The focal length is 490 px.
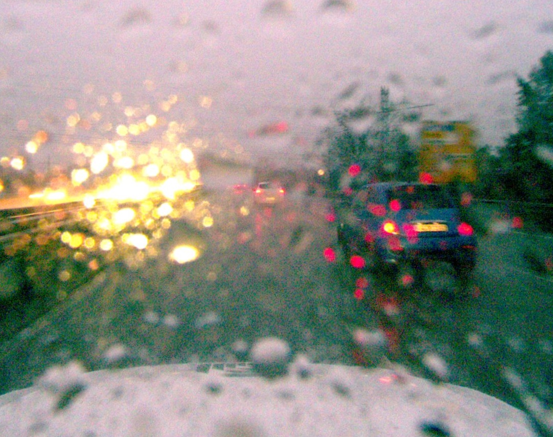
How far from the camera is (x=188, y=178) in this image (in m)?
52.7

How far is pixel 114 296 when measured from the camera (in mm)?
6430

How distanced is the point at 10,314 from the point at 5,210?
4280mm

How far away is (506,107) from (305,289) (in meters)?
22.6

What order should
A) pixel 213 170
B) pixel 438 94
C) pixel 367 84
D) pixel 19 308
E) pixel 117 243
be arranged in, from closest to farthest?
pixel 19 308, pixel 117 243, pixel 438 94, pixel 367 84, pixel 213 170

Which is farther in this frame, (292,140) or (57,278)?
(292,140)

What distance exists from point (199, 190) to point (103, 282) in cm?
4642

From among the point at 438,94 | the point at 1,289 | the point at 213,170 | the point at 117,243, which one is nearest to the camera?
the point at 1,289

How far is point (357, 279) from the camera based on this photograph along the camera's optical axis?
299 inches

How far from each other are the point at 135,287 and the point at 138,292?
0.29m

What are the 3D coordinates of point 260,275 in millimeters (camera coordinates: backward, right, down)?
(-7867, -304, 857)

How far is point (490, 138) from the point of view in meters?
26.5

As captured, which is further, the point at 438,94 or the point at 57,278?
the point at 438,94

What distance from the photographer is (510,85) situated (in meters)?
25.6

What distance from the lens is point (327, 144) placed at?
54.2 m

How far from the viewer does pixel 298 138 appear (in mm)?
54213

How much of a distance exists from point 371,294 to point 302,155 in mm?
48070

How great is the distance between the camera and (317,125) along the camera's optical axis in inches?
2122

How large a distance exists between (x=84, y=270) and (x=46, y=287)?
4.26ft

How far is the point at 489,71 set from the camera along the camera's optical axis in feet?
84.3

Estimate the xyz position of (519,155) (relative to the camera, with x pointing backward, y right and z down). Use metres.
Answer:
(-26.05, 12.12, -3.25)

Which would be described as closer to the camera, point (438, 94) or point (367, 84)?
point (438, 94)

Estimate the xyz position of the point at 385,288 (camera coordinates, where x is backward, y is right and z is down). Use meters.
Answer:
(-6.95, 1.42, 0.92)
